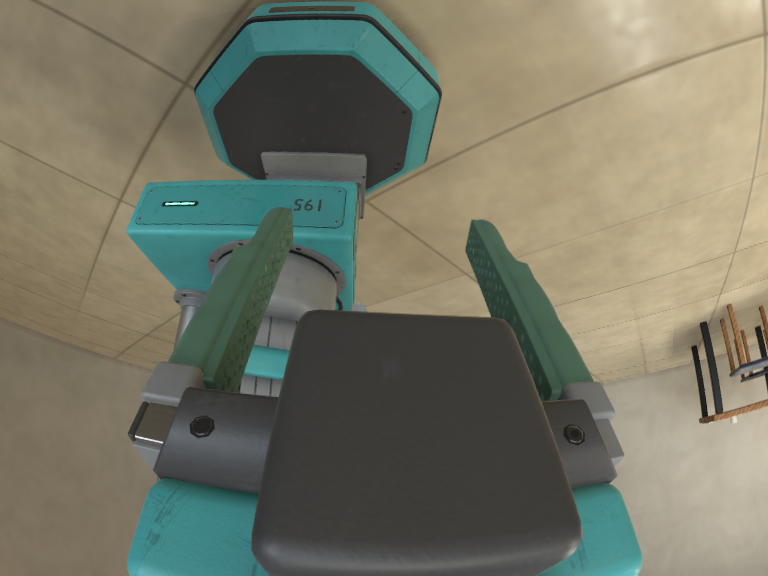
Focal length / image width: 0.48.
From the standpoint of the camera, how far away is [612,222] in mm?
1093

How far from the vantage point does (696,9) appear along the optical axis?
395 millimetres

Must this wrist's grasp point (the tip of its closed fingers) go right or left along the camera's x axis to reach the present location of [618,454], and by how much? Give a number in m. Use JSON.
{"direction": "right", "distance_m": 0.054}

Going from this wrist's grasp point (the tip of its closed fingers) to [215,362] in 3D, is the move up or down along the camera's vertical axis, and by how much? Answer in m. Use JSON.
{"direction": "down", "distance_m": 0.045}

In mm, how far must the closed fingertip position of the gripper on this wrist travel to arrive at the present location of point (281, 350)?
258

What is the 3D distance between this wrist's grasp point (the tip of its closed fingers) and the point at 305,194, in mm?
260

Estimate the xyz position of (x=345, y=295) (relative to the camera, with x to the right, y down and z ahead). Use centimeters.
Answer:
(-5.3, 1.0, 51.2)

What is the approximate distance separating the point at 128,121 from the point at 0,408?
417.4cm

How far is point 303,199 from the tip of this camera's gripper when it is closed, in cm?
25.6

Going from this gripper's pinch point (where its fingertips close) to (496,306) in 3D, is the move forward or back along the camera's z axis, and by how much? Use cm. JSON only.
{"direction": "back", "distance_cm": 3.9}

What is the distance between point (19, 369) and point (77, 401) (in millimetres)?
808

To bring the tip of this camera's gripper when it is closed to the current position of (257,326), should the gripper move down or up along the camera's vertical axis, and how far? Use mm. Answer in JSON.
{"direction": "down", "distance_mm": 39}

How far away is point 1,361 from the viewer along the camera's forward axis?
243.6 cm

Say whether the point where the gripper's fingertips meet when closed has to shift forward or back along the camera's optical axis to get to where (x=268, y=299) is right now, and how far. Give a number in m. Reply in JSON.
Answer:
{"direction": "back", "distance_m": 0.041}

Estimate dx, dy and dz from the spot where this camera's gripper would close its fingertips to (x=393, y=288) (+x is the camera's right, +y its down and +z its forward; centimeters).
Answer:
(4.3, 2.9, 144.9)

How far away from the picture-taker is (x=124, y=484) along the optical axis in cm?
318.8

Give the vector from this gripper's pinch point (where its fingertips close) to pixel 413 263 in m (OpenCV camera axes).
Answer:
(0.114, -0.067, 1.242)

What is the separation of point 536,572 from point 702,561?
208.53 inches

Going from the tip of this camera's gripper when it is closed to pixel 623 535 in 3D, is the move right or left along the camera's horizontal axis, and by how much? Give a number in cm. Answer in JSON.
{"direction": "right", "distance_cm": 3.9}

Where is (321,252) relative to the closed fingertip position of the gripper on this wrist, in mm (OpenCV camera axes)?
(-68, -13, 241)
